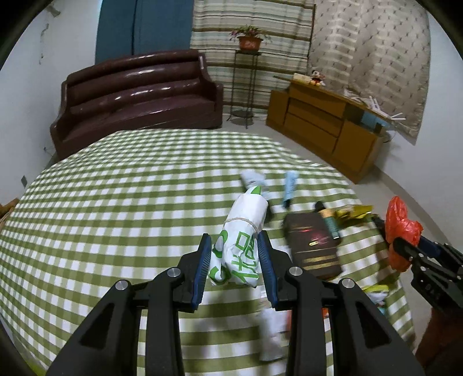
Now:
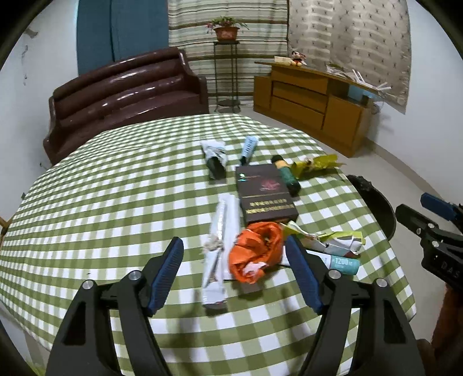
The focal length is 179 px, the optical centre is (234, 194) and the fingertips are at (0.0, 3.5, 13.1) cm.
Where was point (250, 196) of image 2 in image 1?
[303, 251]
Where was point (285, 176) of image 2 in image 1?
[331, 228]
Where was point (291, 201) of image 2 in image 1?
[337, 256]
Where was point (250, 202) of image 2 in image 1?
[304, 257]
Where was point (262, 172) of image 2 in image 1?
[311, 222]
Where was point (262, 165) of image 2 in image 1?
[309, 213]
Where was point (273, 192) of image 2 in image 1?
[322, 247]
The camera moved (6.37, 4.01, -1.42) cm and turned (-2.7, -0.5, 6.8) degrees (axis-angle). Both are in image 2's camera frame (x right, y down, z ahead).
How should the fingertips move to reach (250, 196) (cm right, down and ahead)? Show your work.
Same point in image 1: (303, 251)
Lens distortion: too large to triangulate
Depth ≈ 18.5 cm
Right of the camera = (x − centre x) × depth / focal length = (250 − 234) × 18.5 / 179 = 1.7 cm
Down from the camera = (y − centre y) × depth / focal length = (196 − 194) × 18.5 / 179 = 0.2 cm
Offset = (right, down, depth) − fingertips = (1.7, 0.2, 18.5) − (0.0, 3.5, 13.1) = (1.7, -3.3, 5.4) cm
Between the fingers? no
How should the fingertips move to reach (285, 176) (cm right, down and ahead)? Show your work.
Same point in image 1: (331, 228)
Lens distortion: too large to triangulate
Depth ≈ 20.9 cm
Right of the camera ≈ 6.2 cm
Down from the camera ≈ -2.2 cm
Offset = (right, down, depth) − fingertips = (6.2, -2.2, 20.9) − (0.0, 3.5, 13.1) = (6.2, -5.7, 7.8) cm
Between the fingers? no
